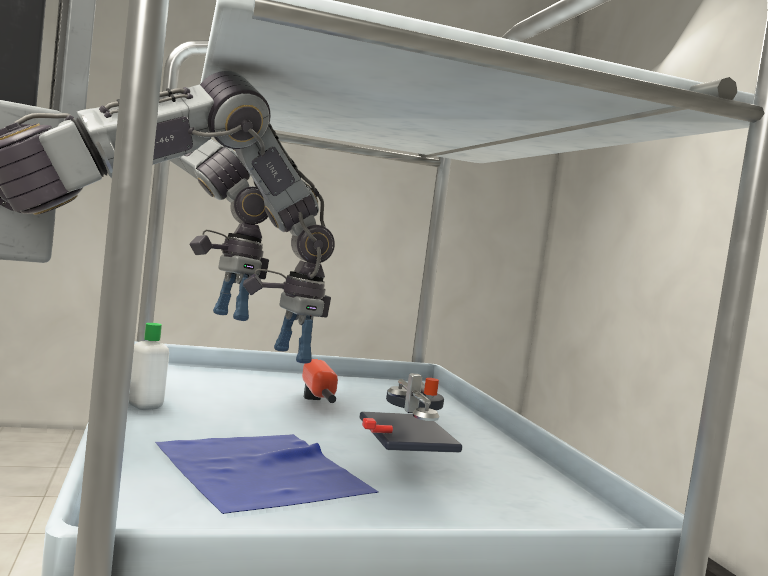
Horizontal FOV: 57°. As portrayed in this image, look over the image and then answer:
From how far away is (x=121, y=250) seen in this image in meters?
0.63

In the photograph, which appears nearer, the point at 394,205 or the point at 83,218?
the point at 83,218

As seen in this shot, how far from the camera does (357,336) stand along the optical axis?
3663mm

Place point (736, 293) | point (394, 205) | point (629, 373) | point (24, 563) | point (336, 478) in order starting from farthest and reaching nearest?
point (394, 205), point (629, 373), point (24, 563), point (336, 478), point (736, 293)

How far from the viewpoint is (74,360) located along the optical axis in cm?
329.6

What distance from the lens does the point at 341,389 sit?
1619 millimetres

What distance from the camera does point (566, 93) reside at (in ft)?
2.90

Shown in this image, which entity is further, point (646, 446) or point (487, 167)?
point (487, 167)

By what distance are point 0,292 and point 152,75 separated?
2.98 metres

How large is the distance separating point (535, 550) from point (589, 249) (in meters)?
2.84

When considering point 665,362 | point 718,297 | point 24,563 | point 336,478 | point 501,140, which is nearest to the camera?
point 336,478

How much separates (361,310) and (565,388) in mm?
1100

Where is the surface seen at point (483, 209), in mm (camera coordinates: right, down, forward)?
(528, -417, 3778)

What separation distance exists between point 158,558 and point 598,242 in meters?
3.03

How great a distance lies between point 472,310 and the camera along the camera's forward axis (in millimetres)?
3826

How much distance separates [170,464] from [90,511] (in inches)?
14.76

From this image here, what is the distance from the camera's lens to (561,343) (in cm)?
365.0

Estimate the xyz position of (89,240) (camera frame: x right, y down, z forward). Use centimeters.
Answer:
(-134.7, -21.7, 325.6)

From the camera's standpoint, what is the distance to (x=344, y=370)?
176.3cm

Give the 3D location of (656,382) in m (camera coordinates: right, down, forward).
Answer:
(1.119, 0.388, 2.925)

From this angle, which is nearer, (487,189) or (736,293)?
(736,293)

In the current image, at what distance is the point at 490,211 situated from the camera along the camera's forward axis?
3.79 metres

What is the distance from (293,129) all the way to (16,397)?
2.38 m
